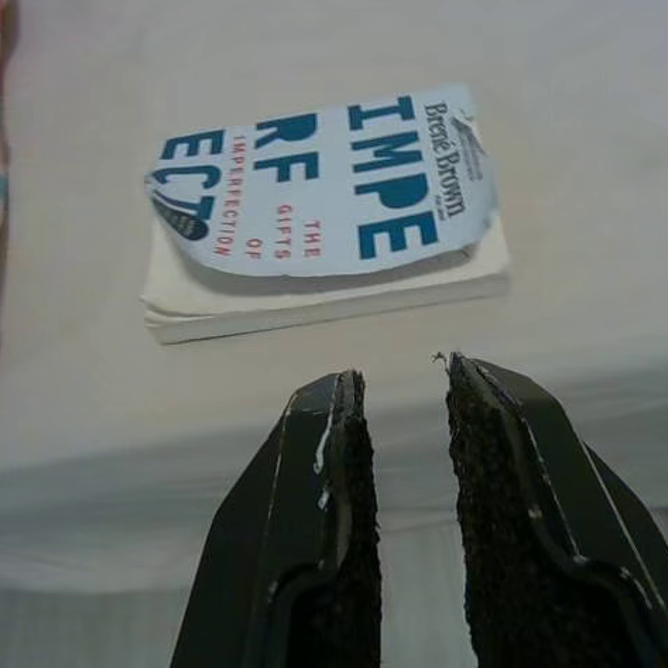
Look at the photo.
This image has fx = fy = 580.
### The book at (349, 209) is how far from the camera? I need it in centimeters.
30.8cm

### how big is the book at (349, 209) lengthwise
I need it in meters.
0.197m

